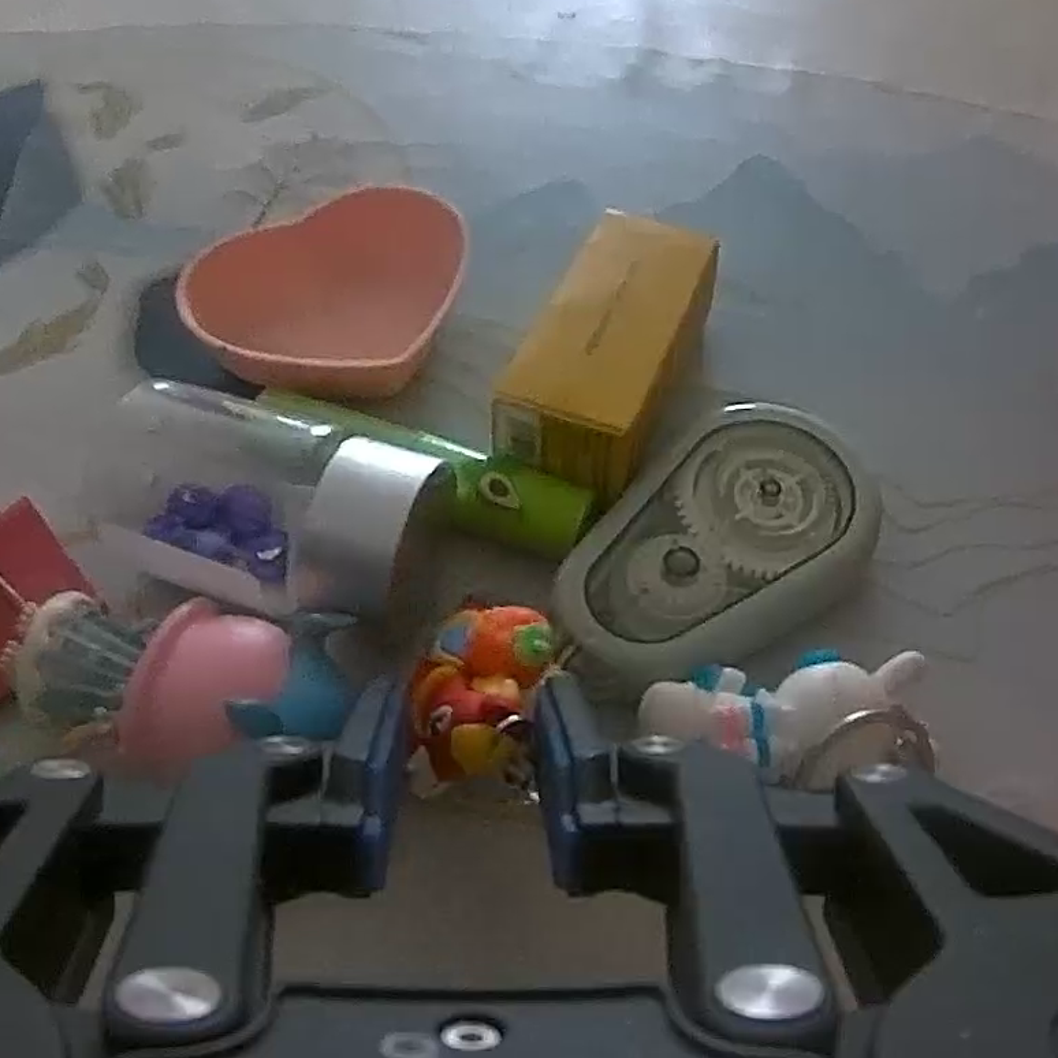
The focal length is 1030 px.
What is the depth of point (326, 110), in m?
0.337
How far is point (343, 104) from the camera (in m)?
0.340
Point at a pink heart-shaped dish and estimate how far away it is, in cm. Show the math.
Location: (331, 298)
Endpoints: (178, 291), (457, 291)
Size in the image = 457 - 178 = 279 px
True size: about 7.0 cm
Depth = focal length * true size / size in the image = 1030 * 7.0 / 279 = 25.8 cm
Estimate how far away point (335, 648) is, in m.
0.185
